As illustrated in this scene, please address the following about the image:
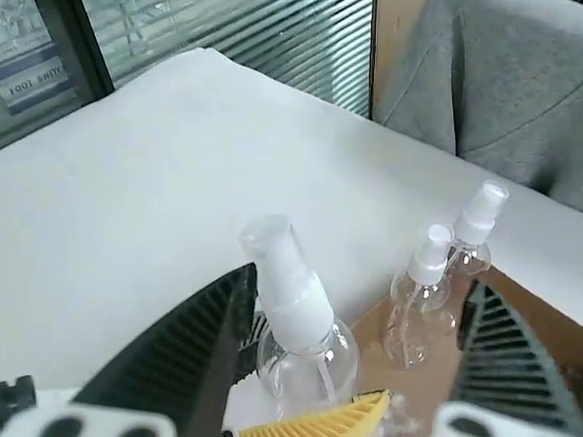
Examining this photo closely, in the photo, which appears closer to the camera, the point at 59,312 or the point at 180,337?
the point at 180,337

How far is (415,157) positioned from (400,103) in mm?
86

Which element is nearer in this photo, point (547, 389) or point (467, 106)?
point (547, 389)

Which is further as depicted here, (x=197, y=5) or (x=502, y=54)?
(x=197, y=5)

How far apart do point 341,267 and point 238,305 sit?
32.0cm

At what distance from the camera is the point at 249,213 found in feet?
1.583

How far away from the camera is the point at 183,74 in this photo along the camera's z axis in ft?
2.168

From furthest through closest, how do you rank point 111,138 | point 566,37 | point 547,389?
point 111,138
point 566,37
point 547,389

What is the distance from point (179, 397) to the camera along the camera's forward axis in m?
0.086

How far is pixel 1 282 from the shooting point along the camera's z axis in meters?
0.444

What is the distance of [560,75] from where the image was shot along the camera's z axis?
0.413m

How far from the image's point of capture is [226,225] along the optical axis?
1.554ft

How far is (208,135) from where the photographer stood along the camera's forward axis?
570mm

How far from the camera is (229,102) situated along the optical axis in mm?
611

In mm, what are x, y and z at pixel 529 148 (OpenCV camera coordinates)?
(251, -73, 490)

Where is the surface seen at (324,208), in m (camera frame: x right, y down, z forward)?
(0.035, -0.010, 0.480)

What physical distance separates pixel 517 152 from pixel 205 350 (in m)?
0.492

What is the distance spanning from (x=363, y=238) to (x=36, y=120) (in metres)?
0.565

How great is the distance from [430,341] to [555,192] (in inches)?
9.13

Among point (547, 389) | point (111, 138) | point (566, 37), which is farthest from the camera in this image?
point (111, 138)

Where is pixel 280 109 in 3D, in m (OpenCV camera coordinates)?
(-0.014, -0.140, 0.595)

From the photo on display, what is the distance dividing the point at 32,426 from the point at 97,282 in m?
0.394

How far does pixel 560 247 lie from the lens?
1.421 ft
